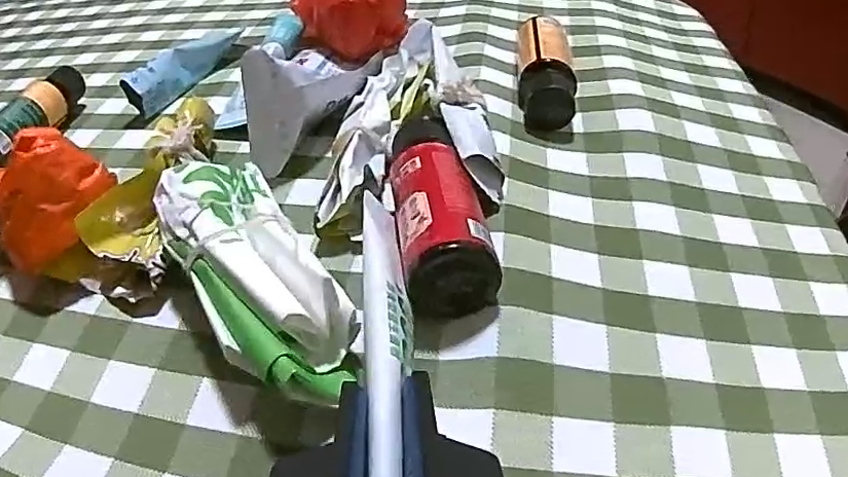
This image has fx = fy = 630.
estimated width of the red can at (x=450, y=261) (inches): 1
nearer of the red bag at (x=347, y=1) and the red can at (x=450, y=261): red can
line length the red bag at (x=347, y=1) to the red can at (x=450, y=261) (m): 0.15
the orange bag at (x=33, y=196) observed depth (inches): 7
